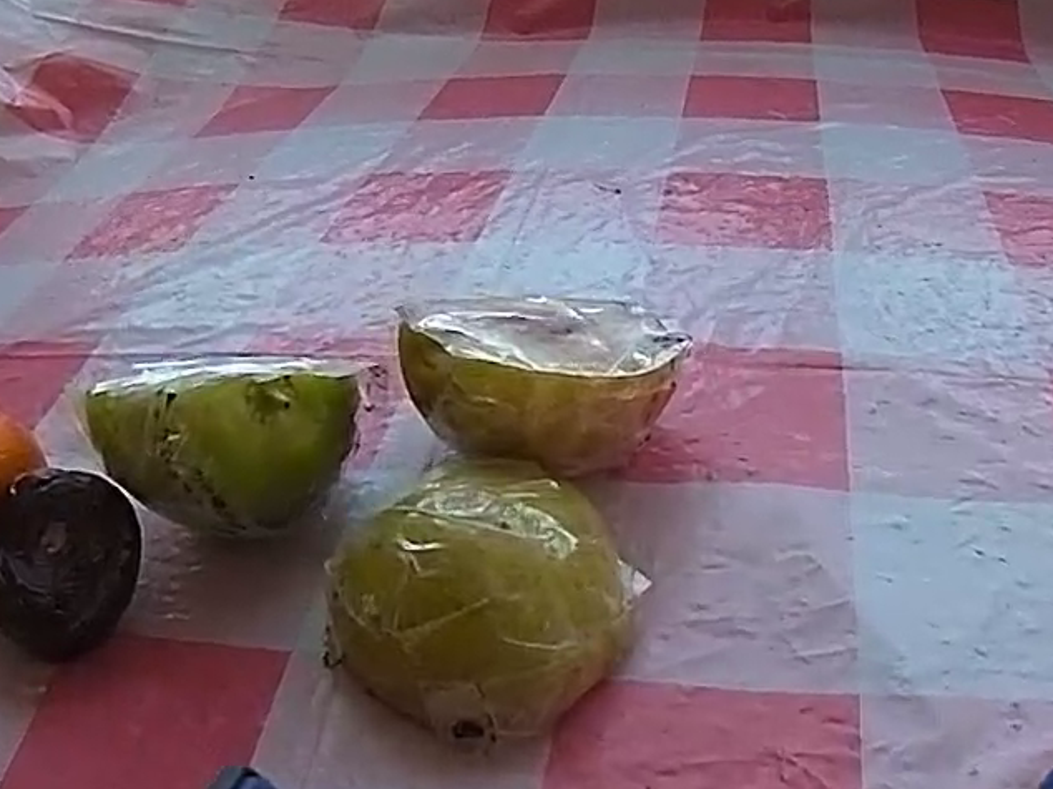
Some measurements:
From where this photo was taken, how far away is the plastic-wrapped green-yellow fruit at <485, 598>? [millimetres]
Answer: Approx. 179 mm
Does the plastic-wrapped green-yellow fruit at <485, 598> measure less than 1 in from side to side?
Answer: No
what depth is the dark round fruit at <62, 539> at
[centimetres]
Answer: Approx. 19.5 cm
